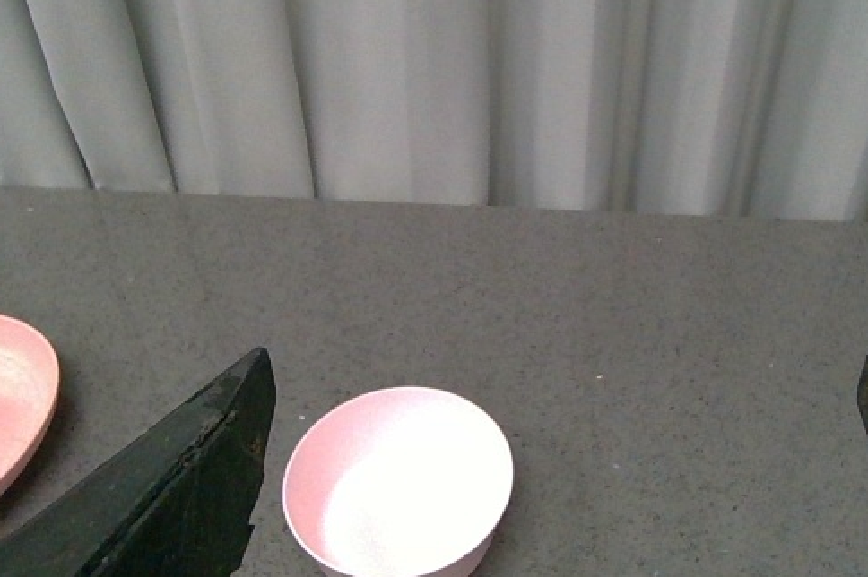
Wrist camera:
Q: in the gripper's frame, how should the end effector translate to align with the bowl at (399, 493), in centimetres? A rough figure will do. 7 centimeters to the left, then 29 centimeters down
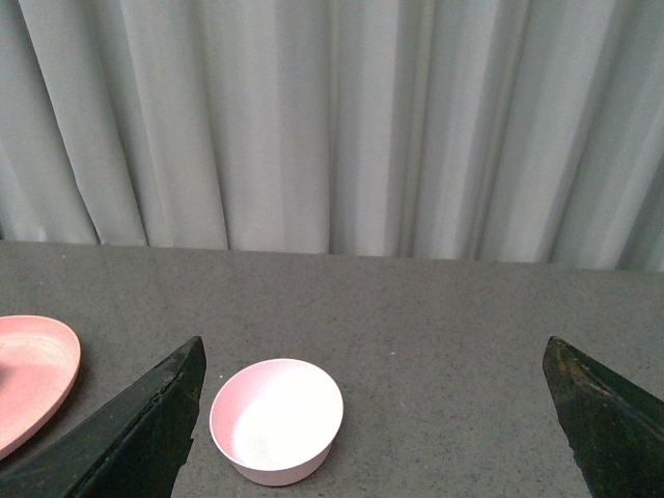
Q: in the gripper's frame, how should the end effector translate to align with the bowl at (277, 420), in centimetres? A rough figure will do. 7 centimeters to the left, then 29 centimeters down
